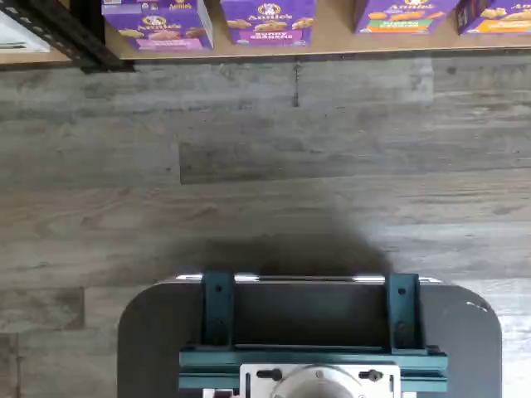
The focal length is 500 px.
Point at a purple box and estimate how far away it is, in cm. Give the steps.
Pixel: (417, 16)
Edges: (358, 16), (445, 16)
Apparent size = 445 - 358 = 87 px
Physical size: about 14.3 cm
Depth = focal length * physical size / apparent size = 500 * 14.3 / 87 = 82.2 cm
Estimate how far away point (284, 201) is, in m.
0.984
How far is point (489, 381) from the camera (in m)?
0.648
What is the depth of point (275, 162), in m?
0.986
